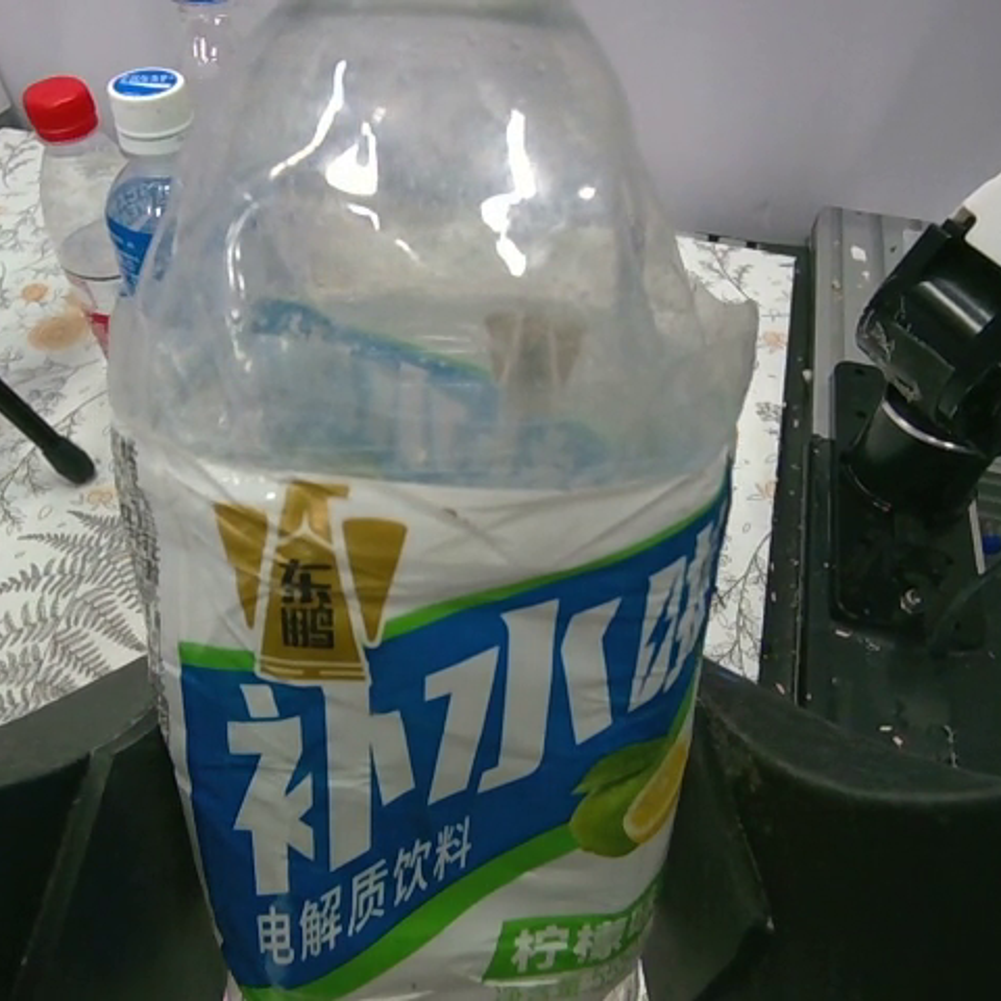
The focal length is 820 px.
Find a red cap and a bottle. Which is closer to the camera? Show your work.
Red cap: at (59, 105), depth ≈ 38.3 cm
Bottle: at (468, 499), depth ≈ 6.8 cm
Compare the depths: 6.8 < 38.3
Closer: bottle
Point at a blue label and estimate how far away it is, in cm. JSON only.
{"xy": [357, 803], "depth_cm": 7.6}
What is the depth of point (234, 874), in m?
0.08
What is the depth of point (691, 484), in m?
0.07
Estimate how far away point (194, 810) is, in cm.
7.6
